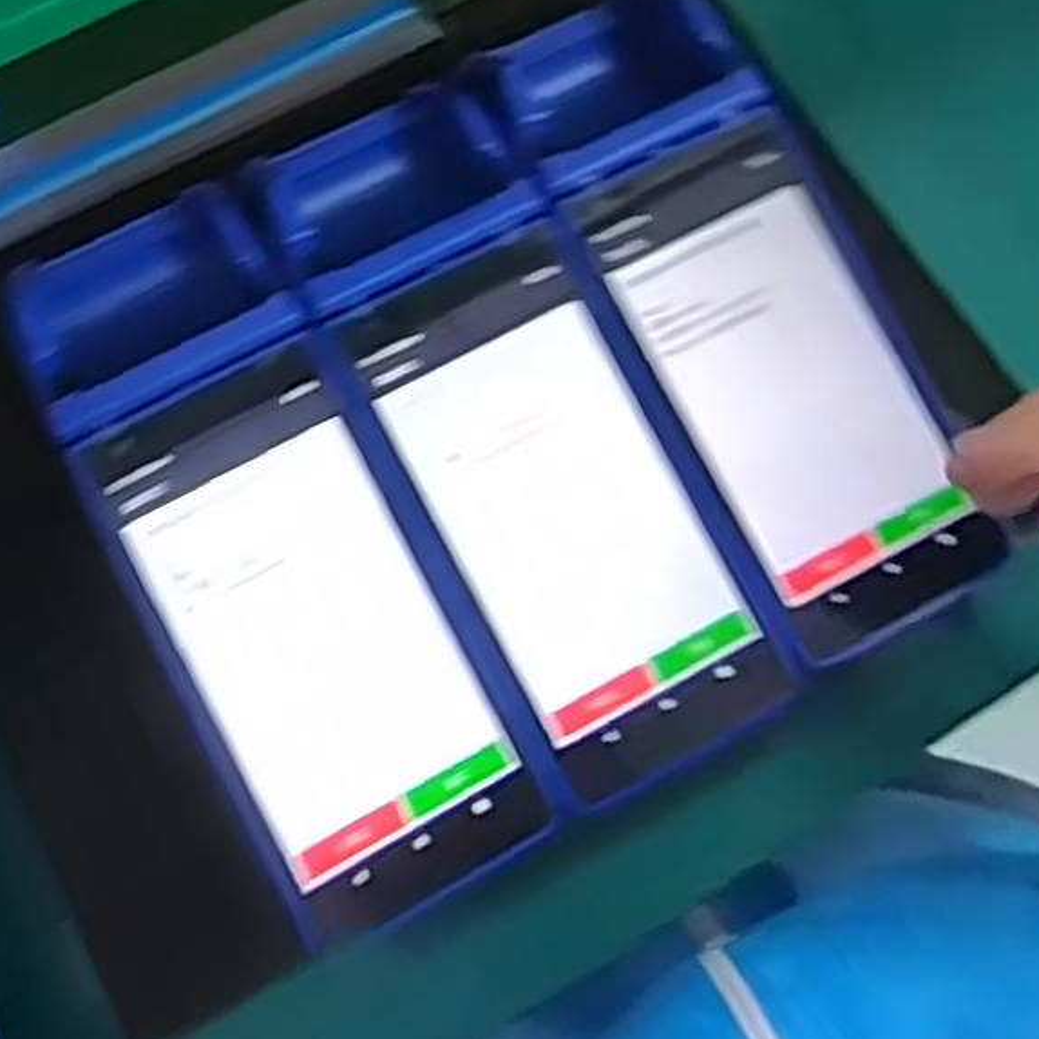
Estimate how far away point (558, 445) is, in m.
0.35
